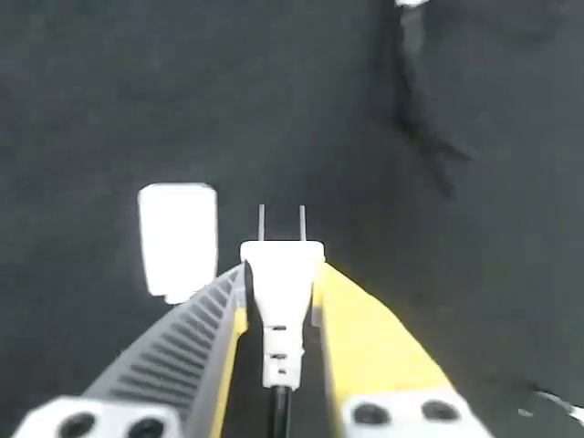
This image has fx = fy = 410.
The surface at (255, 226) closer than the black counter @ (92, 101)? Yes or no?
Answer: No
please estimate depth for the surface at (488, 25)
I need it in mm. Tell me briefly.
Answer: It's 261 millimetres away.
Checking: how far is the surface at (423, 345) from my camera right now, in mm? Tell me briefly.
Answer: It's roughly 288 millimetres from the lens.
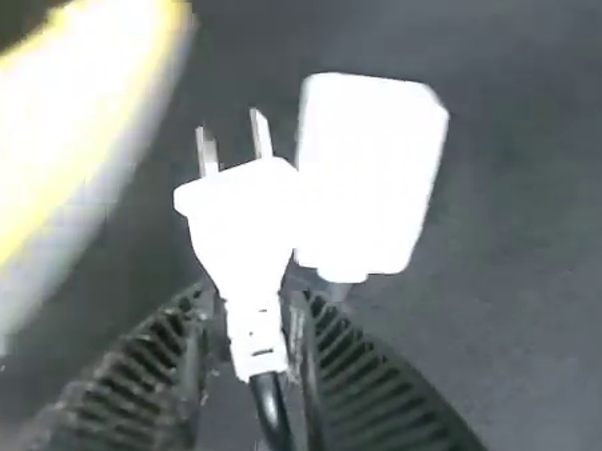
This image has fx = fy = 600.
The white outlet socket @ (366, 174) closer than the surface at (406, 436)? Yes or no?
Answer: No
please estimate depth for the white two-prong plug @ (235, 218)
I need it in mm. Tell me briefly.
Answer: It's 129 millimetres away.
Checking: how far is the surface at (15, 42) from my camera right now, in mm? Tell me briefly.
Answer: It's roughly 151 millimetres from the lens.
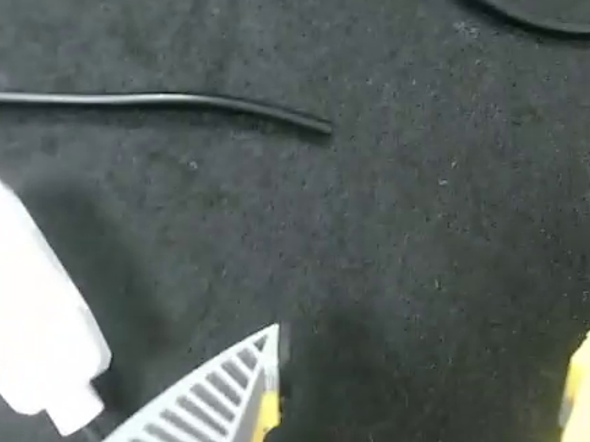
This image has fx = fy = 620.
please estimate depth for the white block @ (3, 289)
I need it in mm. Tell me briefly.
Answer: It's 127 millimetres away.
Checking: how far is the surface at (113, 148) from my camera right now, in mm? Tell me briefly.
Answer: It's roughly 163 millimetres from the lens.
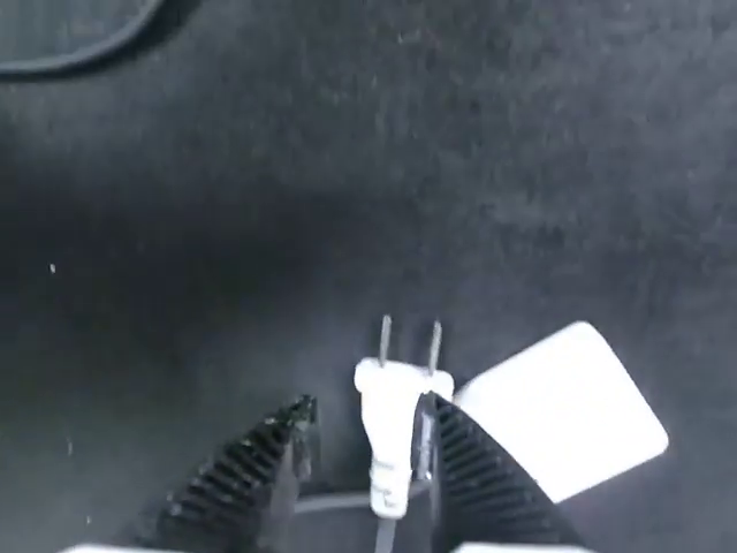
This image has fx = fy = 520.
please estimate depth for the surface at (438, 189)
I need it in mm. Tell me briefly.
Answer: It's 118 millimetres away.
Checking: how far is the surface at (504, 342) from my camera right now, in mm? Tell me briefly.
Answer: It's roughly 138 millimetres from the lens.
